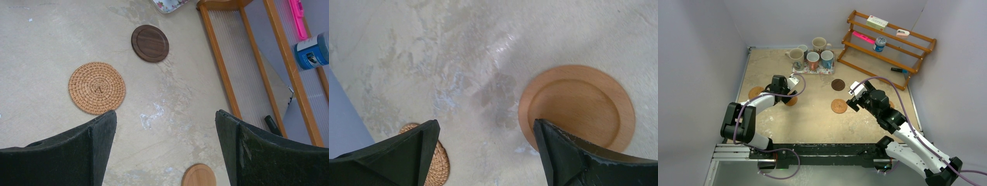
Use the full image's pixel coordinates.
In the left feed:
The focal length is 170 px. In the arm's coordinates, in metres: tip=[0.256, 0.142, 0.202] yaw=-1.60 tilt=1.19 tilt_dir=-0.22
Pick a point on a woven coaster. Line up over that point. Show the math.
Woven coaster: at (97, 87)
Going straight down, the gripper lands at: (122, 126)
Offset right in the picture ≈ -0.051 m
Offset up in the picture ≈ 0.068 m
Picture right, in the arm's axes = (cos(yaw), sin(yaw)) = (cos(-1.60), sin(-1.60)) = (-0.029, -1.000)
Picture up, in the arm's axes = (-sin(yaw), cos(yaw)) = (1.000, -0.029)
Move = offset right × picture right + offset up × picture up = -0.051 × (-0.029, -1.000) + 0.068 × (1.000, -0.029) = (0.069, 0.049) m
Target = tip + move = (0.256, 0.142) + (0.069, 0.049) = (0.325, 0.191) m
Distance to move = √(0.069² + 0.049²) = 0.085 m
Lined up already (within 0.02 m)? 0.085 ≥ 0.02, so no
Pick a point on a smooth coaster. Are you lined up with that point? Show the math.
Smooth coaster: at (198, 175)
Going straight down, the gripper lands at: (122, 126)
Offset right in the picture ≈ 0.173 m
Offset up in the picture ≈ -0.103 m
Picture right, in the arm's axes = (cos(yaw), sin(yaw)) = (cos(-1.60), sin(-1.60)) = (-0.029, -1.000)
Picture up, in the arm's axes = (-sin(yaw), cos(yaw)) = (1.000, -0.029)
Move = offset right × picture right + offset up × picture up = 0.173 × (-0.029, -1.000) + (-0.103) × (1.000, -0.029) = (-0.108, -0.170) m
Target = tip + move = (0.256, 0.142) + (-0.108, -0.170) = (0.148, -0.028) m
Distance to move = √((-0.108)² + (-0.170)²) = 0.201 m
Lined up (within 0.02 m)? 0.201 ≥ 0.02, so no
